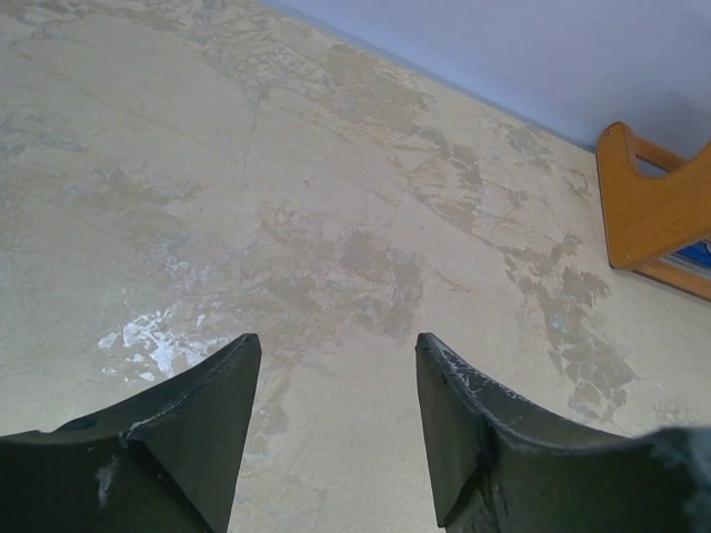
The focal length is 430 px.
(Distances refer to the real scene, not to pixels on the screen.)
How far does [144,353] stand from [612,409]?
379 mm

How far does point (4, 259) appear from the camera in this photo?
0.846 feet

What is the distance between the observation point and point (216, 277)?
0.30 m

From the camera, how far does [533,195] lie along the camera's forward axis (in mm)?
449

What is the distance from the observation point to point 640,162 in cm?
52.1

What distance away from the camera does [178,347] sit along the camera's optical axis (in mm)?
273

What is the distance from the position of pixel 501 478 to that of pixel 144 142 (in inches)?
13.28

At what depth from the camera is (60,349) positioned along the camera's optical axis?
25.0 centimetres

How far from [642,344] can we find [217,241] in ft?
1.33

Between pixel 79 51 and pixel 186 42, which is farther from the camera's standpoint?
pixel 186 42

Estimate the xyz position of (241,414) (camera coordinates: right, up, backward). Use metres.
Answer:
(-0.034, -0.041, -0.123)

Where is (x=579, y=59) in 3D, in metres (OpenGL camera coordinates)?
(0.233, 0.225, -0.456)

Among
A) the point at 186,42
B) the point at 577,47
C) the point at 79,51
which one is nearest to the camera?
the point at 79,51

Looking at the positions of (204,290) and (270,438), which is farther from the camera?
(204,290)

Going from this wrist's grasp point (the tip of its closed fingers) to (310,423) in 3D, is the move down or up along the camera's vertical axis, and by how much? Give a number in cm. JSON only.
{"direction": "down", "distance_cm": 7.6}

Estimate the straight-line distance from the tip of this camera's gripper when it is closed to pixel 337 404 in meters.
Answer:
0.16

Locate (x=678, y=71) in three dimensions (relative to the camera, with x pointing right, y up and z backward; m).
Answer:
(0.334, 0.209, -0.450)

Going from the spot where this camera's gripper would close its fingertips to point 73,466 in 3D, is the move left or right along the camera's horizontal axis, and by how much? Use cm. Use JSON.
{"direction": "left", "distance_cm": 2.5}

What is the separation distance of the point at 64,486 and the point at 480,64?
0.53 meters

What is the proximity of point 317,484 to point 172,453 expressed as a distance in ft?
0.72

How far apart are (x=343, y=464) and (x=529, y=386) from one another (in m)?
0.17

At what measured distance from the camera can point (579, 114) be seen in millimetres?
511

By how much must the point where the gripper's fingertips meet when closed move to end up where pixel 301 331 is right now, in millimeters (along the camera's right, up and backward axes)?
(-34, -18, -158)

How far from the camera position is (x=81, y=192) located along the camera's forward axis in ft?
0.95

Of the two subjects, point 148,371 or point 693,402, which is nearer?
point 148,371

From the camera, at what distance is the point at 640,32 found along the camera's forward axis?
425mm

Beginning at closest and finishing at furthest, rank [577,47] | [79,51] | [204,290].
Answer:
[204,290], [79,51], [577,47]
